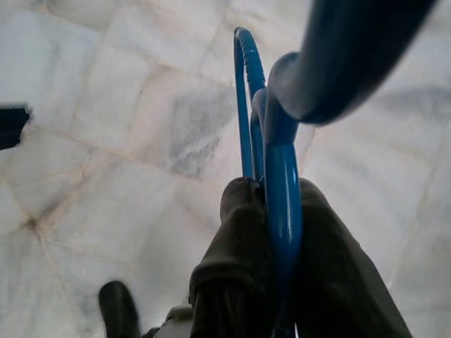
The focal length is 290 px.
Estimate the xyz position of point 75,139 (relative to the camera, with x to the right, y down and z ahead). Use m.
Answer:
(-0.369, -0.066, 0.694)

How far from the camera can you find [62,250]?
64.4 cm

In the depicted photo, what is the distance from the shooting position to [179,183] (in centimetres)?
66.4

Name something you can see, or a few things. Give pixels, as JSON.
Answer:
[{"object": "blue hanger", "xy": [282, 176]}]

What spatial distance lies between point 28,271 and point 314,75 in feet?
2.58

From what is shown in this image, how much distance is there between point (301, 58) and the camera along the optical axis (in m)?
0.06

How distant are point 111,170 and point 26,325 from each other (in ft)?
1.24

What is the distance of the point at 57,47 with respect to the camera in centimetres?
75.0

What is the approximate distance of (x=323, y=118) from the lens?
0.06m

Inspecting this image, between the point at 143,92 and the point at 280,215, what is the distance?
71.0 centimetres

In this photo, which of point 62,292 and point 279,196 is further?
point 62,292

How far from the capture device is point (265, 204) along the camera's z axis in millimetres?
67

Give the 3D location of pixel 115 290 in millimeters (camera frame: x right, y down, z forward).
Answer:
(-237, 268, 613)

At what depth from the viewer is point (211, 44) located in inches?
28.78

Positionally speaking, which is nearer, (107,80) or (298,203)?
(298,203)

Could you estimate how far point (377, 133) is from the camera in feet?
2.26

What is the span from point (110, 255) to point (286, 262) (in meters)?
0.66
